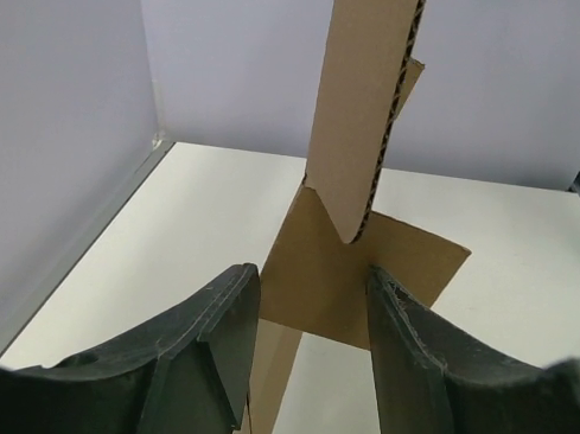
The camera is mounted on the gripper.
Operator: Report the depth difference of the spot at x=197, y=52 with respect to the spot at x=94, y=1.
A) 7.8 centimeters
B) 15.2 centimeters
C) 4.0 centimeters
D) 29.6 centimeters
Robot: B
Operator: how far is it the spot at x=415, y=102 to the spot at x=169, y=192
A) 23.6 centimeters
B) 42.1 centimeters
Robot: B
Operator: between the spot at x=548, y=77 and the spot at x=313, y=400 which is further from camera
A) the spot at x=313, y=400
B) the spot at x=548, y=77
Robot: B
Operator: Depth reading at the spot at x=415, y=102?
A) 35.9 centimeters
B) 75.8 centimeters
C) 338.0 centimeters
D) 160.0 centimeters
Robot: B
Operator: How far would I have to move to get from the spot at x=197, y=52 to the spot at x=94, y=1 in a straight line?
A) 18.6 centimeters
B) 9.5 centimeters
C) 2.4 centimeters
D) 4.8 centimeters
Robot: A
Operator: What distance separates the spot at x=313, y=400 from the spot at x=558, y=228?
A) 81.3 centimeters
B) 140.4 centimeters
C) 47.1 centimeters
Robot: C
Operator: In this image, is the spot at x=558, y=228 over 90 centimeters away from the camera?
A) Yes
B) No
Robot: B
